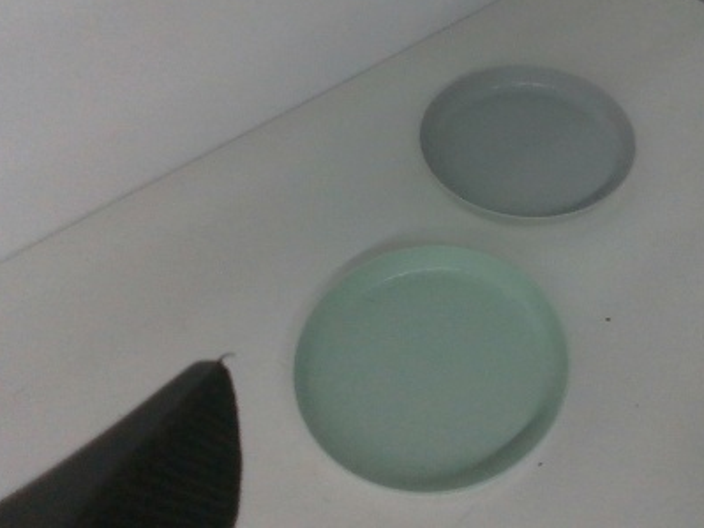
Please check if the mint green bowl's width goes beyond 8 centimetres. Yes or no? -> yes
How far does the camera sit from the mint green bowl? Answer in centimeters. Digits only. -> 57.0
